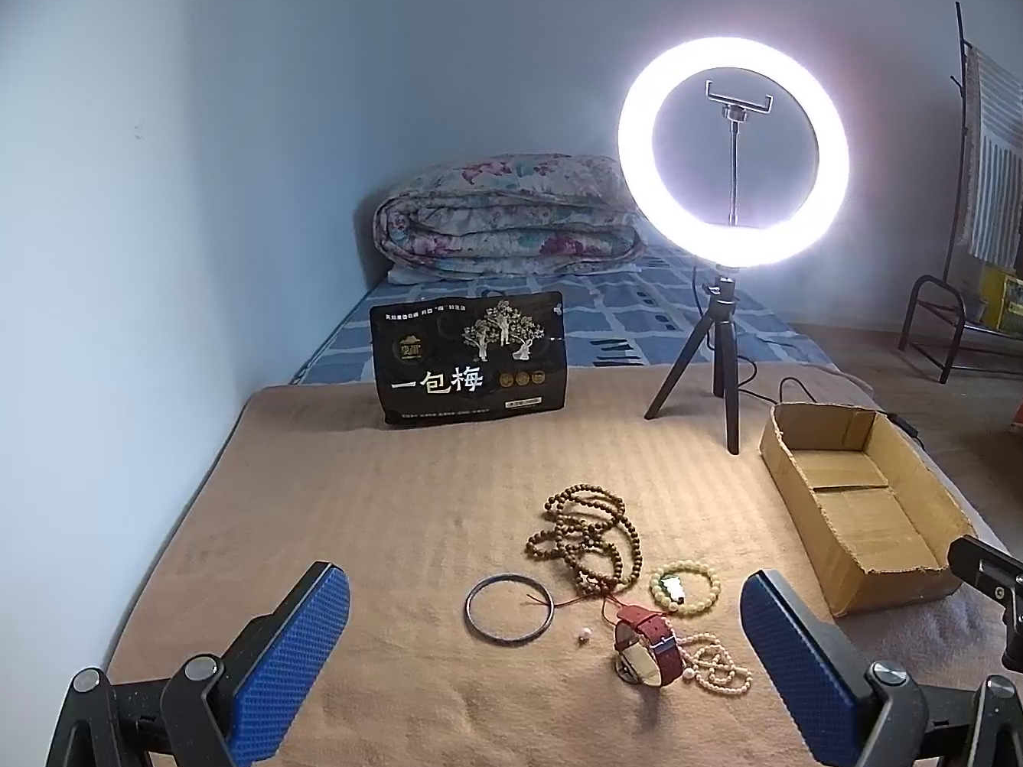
Of the folded quilt near (509,213) and the red-strapped watch near (646,642), the camera is farther from the folded quilt.
The estimated width of the black snack bag near (474,356) is 15.0 centimetres.
When the empty cardboard box near (862,502) and the tripod near (726,335) are compared by camera distance, the farther is the tripod.
The camera is separated from the green charm near (684,586) by 37.4 centimetres.
From one end to the other, the black snack bag near (474,356) is roughly 23.9 centimetres.
